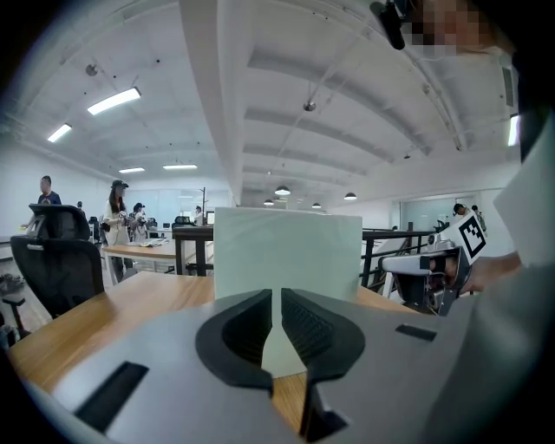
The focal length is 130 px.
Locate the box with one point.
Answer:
(285, 246)

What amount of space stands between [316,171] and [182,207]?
6.041m

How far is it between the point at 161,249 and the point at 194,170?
4.768m

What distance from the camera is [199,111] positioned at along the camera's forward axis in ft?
7.749

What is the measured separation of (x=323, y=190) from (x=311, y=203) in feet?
3.051

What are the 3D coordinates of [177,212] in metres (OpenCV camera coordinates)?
(-4.110, -0.505, 4.592)

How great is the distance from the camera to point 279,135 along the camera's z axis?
142.32 inches

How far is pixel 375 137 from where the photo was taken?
10.249 feet

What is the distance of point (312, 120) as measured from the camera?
9.626 ft

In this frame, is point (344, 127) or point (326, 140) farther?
point (326, 140)

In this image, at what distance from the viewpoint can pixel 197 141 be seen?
3.605m

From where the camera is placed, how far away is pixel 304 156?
465.9cm

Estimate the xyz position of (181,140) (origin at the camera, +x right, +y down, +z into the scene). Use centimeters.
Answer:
(-323.0, -281.0, 338.0)

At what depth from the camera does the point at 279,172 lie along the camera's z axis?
5619 millimetres

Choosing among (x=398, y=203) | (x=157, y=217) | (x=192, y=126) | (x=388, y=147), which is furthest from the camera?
(x=398, y=203)

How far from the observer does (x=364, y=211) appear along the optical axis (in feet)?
18.491

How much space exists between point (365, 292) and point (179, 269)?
106.9cm

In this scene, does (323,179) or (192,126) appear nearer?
(192,126)
